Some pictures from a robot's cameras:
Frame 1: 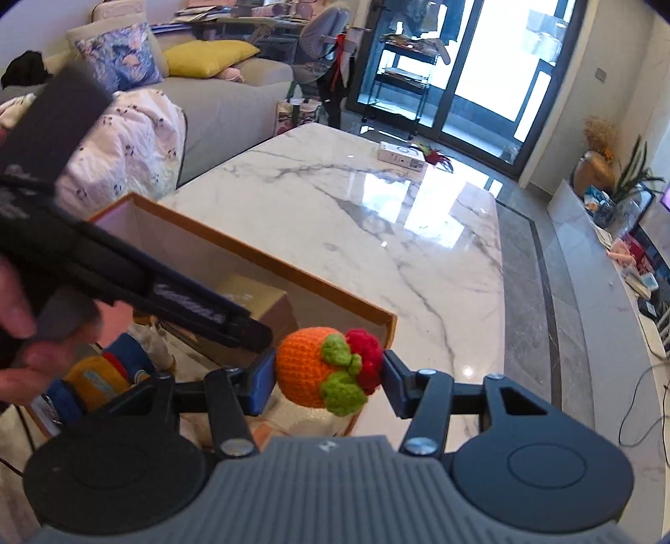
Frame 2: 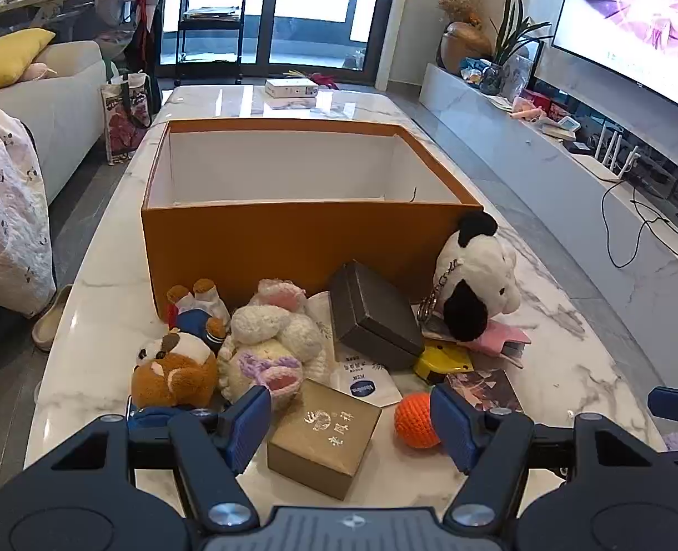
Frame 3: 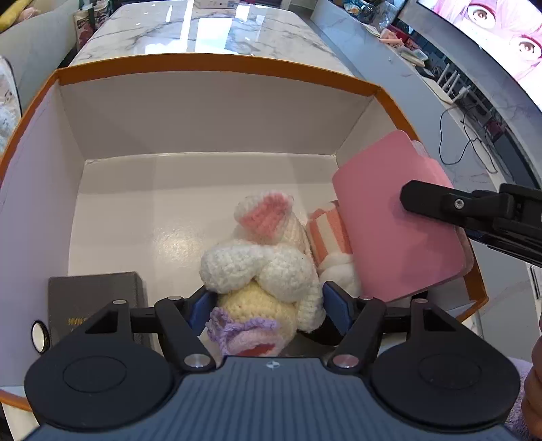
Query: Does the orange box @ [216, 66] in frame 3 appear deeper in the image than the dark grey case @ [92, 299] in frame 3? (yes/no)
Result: yes
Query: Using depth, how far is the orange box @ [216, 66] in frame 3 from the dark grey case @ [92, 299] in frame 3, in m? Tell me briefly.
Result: About 0.187 m, straight-line.
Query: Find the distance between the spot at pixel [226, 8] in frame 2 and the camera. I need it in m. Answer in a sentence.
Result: I'd say 2.170 m.
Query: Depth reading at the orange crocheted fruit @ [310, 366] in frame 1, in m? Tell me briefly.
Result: Looks like 0.117 m.
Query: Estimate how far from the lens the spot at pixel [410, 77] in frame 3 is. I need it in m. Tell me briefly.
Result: 1.036 m, roughly.
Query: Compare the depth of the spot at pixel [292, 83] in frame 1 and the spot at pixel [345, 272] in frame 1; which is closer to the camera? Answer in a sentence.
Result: The spot at pixel [345, 272] in frame 1 is nearer.
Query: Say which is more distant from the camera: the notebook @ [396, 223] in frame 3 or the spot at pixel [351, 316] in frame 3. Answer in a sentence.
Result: The notebook @ [396, 223] in frame 3 lies farther out.
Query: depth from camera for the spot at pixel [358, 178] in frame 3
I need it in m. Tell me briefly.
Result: Close to 0.168 m.
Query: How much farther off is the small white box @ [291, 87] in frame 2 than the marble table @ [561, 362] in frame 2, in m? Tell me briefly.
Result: by 0.538 m
